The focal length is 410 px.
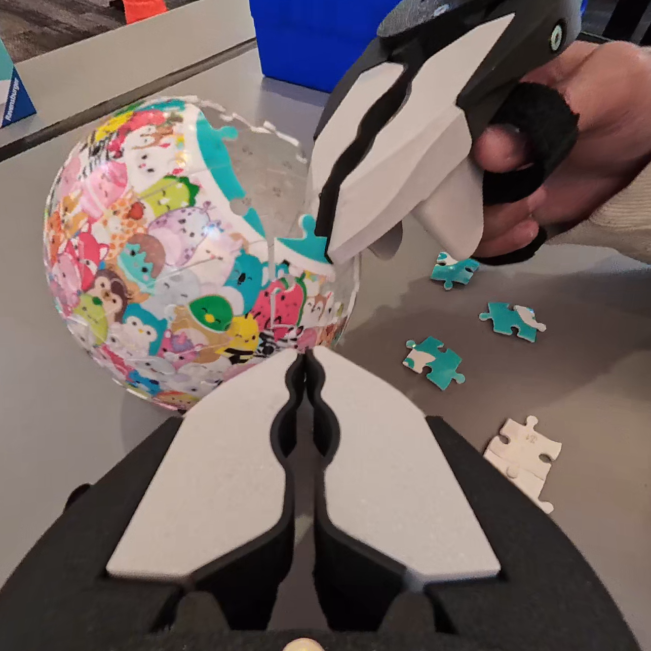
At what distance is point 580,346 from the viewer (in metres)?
0.26

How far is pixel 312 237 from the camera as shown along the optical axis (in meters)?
0.14

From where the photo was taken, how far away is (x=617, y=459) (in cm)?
20.8

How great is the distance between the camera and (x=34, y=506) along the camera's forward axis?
0.585ft

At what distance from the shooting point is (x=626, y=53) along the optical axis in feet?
0.58

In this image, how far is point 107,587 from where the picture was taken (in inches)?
2.15

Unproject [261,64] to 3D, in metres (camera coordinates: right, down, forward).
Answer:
(-0.073, -0.275, 0.489)

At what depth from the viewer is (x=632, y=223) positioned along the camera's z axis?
22.9 centimetres

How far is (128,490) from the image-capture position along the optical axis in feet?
0.23

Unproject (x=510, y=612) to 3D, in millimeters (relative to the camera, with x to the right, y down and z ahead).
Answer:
(26, 41, 54)

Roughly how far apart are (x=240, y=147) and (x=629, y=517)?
232 mm

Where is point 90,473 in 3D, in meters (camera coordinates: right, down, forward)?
(-0.119, 0.076, 0.190)

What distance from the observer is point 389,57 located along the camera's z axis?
0.19 meters
